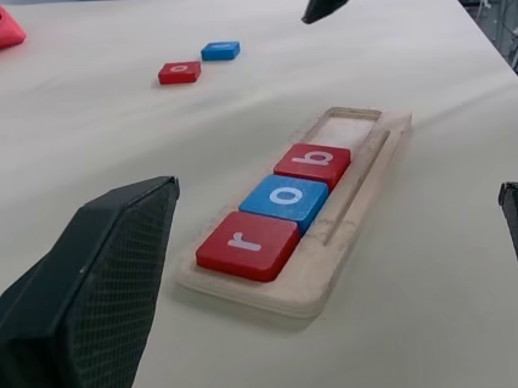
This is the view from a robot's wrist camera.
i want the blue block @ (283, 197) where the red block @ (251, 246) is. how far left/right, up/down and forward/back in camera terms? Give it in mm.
12 to the left / 17 down / 30 back
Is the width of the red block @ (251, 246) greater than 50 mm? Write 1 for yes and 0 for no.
0
